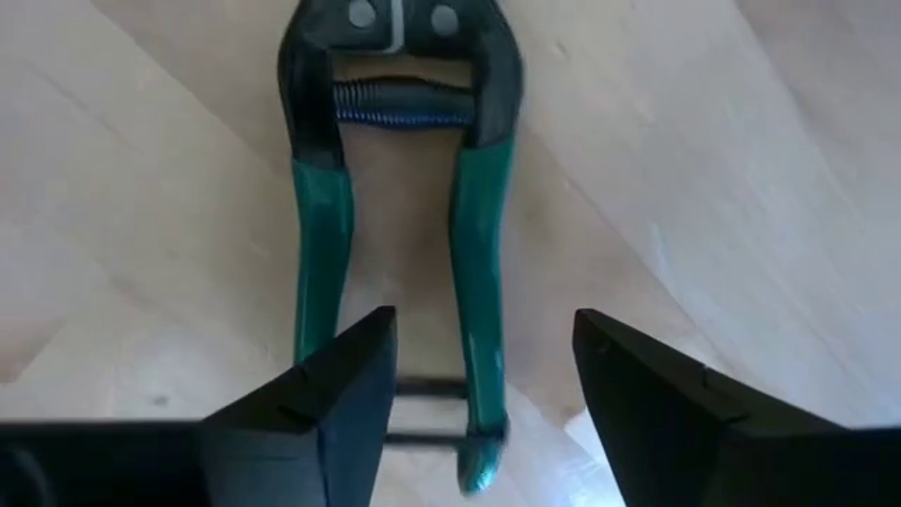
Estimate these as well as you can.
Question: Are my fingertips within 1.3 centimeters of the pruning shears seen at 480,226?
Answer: no

